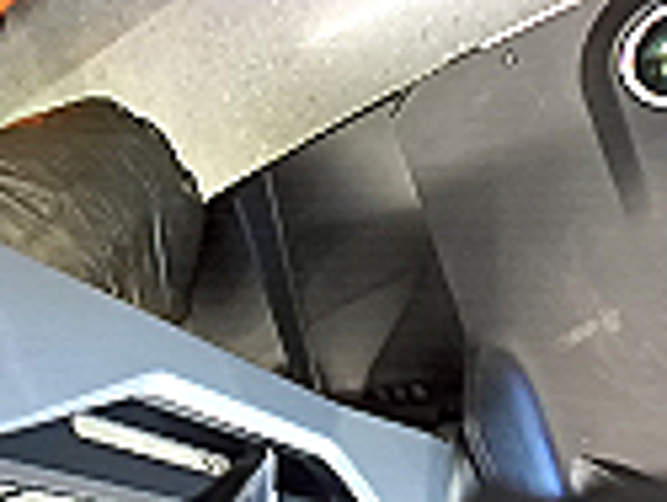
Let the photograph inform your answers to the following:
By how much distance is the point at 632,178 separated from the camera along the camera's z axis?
269 mm

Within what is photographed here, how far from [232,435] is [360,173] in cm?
26.3

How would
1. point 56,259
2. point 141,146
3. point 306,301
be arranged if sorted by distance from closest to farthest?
1. point 56,259
2. point 141,146
3. point 306,301

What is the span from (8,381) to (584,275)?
0.295 meters

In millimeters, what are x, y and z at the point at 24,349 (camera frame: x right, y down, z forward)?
(-105, 34, 168)

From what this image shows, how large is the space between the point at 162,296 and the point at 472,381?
268mm

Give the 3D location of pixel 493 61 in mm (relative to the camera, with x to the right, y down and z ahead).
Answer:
(102, -121, 303)

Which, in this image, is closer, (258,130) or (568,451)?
(568,451)

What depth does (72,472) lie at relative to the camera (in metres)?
0.215

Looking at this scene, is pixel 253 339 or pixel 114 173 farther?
pixel 253 339

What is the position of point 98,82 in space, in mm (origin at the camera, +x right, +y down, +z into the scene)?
(-464, -334, 977)

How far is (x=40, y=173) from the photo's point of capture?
360 mm

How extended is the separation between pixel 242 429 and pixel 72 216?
21.8 centimetres

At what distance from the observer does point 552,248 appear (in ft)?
0.991

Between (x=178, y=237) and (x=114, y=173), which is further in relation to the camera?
(x=178, y=237)

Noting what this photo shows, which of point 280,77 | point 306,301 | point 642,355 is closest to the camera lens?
point 642,355

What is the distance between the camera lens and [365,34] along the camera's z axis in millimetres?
622

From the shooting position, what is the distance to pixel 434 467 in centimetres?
30.9

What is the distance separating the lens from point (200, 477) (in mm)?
248

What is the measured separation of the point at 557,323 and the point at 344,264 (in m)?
0.206

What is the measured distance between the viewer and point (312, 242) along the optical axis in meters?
0.482

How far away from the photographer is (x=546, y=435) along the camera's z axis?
1.047ft

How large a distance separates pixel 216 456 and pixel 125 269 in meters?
0.191
